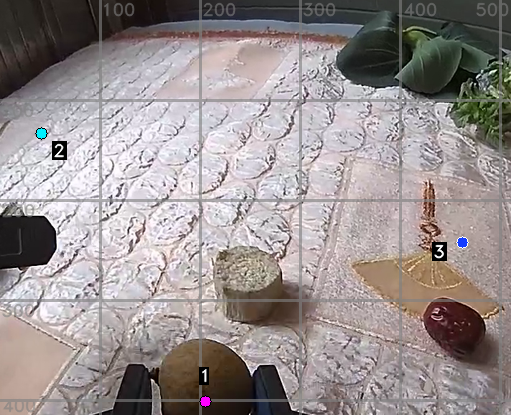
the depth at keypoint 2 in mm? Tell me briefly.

375 mm.

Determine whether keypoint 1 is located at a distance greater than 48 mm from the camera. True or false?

true

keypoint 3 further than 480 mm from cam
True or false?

false

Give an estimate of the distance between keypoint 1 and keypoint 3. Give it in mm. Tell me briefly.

I'd say 173 mm.

